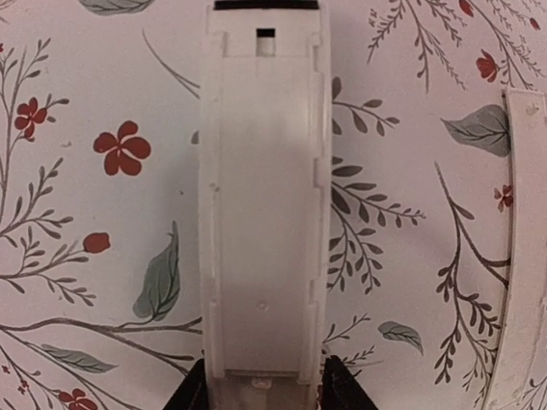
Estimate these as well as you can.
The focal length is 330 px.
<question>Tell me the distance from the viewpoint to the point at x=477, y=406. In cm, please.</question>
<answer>I'd estimate 11.5 cm.</answer>
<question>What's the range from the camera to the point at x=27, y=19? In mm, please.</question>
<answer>78 mm, roughly.</answer>
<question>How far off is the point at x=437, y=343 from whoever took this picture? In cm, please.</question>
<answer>The camera is 10.6 cm from the point at x=437, y=343.</answer>
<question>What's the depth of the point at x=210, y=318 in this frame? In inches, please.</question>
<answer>Looks like 2.9 in.</answer>
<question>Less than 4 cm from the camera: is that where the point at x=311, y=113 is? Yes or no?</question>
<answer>No.</answer>
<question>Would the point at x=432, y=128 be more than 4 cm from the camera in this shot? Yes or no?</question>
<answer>Yes.</answer>
